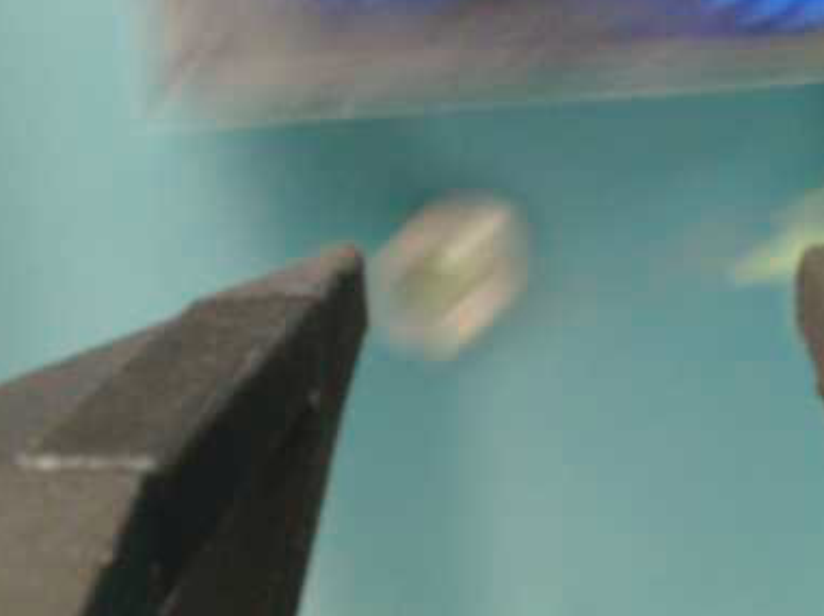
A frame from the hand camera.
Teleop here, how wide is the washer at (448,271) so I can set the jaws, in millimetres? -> I'd estimate 31 mm.
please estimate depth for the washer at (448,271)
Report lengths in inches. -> The washer at (448,271) sits about 9.8 in away.
